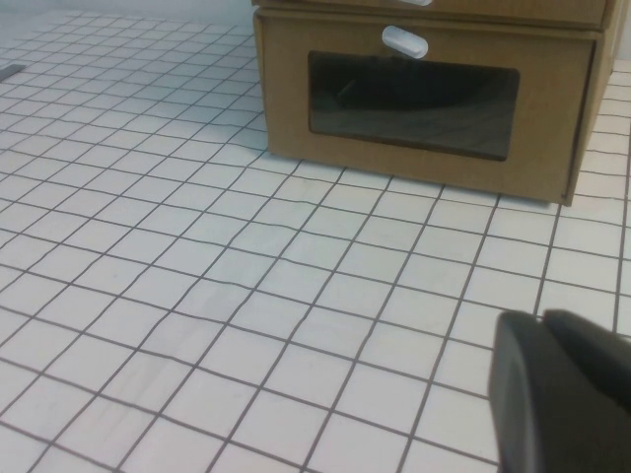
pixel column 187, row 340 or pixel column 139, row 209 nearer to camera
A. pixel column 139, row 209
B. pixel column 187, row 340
B
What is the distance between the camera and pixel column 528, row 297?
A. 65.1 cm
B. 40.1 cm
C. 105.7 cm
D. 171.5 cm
B
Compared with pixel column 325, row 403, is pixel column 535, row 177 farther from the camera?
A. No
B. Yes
B
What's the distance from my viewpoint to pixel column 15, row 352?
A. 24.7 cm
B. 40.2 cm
B
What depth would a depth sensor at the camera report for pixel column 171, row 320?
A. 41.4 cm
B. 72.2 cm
A
